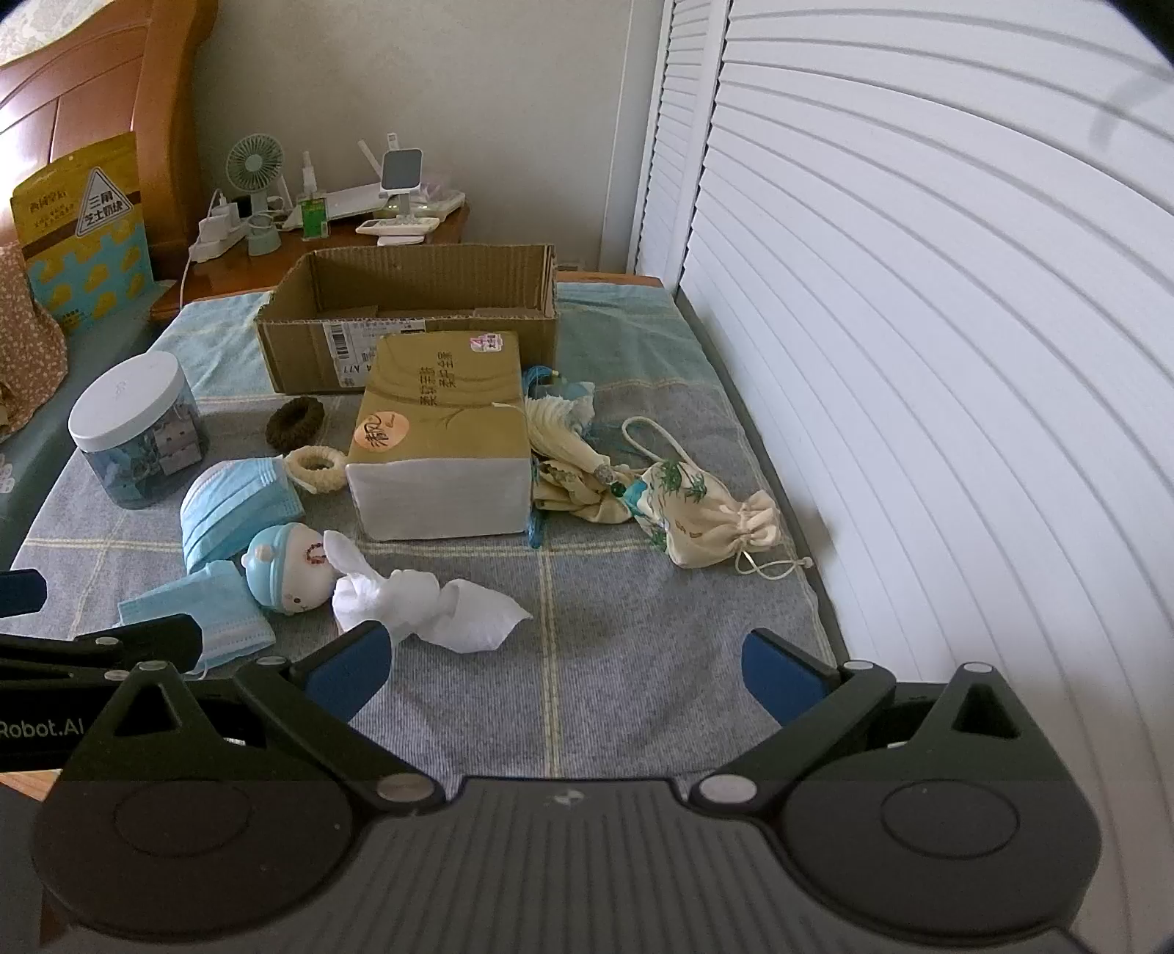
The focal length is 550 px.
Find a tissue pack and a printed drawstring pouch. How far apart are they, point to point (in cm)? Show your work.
Tissue pack: at (441, 440), depth ≈ 27.0 cm
Printed drawstring pouch: at (690, 521), depth ≈ 29.0 cm
Offset across the image ≈ 13.6 cm
Depth offset = 29.0 − 27.0 = 2.0 cm
Distance = √(offset across the image² + depth offset²) = √(13.6² + 2.0²) = 13.7 cm
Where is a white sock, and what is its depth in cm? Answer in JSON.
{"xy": [434, 601], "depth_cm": 24.0}
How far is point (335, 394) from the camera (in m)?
0.39
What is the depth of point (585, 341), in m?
0.46
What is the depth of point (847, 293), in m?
0.27
